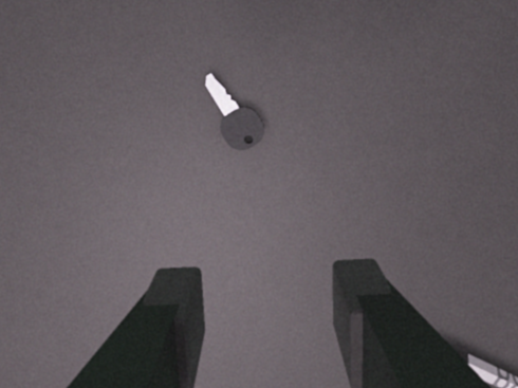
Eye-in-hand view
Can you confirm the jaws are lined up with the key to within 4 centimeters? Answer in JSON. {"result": true}
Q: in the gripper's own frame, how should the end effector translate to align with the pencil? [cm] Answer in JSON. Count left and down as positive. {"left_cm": -12, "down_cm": 11}
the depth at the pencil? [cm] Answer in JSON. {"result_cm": 24}
